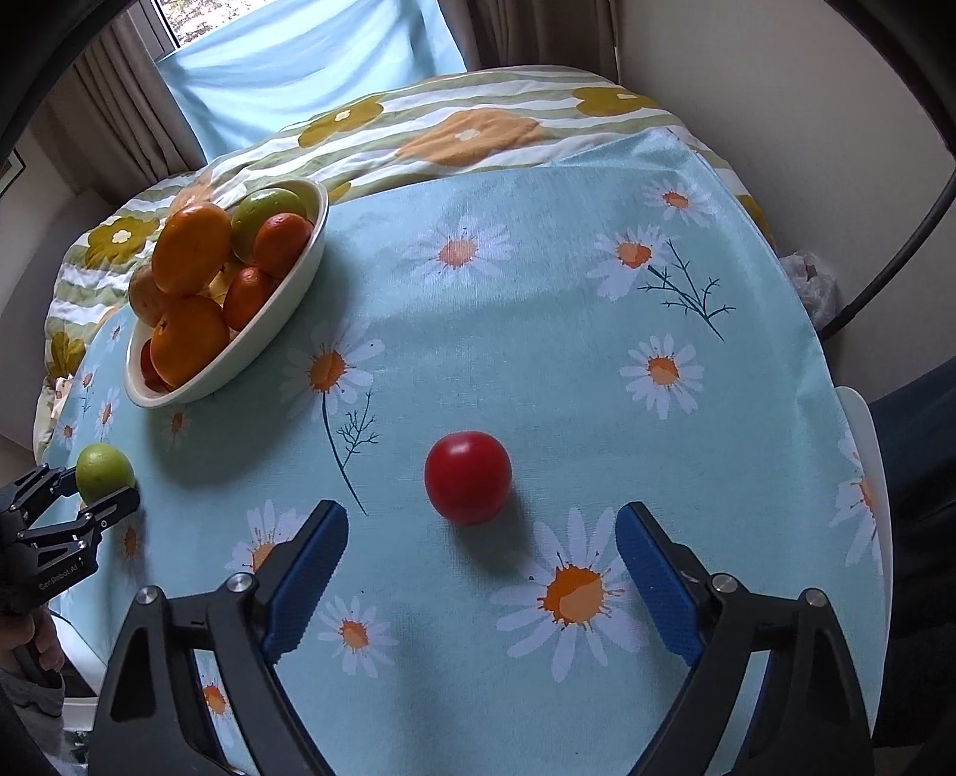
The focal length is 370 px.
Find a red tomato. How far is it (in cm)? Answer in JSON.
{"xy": [468, 476], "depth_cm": 11.8}
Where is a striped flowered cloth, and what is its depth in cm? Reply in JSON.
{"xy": [454, 132], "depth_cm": 58.1}
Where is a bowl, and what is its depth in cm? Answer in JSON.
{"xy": [299, 281], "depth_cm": 17.2}
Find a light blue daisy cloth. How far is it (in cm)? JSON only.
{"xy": [598, 299], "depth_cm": 16.7}
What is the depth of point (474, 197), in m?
0.214
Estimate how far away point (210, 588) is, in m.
0.139
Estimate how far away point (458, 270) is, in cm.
18.8
